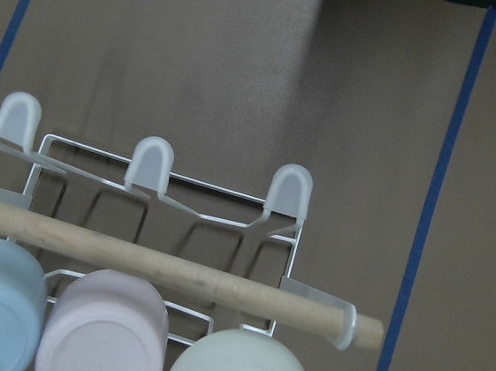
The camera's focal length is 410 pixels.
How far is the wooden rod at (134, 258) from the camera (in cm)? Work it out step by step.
Actual size ~ 1.2 cm
Edge pixels: (130, 273), (138, 246)
Size in pixels = sqrt((138 - 130)**2 + (273 - 246)**2) = 28 px
Depth = focal length * actual size / size in pixels = 410 * 1.2 / 28 = 17.6 cm
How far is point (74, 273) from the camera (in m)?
0.342
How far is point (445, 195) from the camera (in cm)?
35.6
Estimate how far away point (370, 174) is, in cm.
35.7
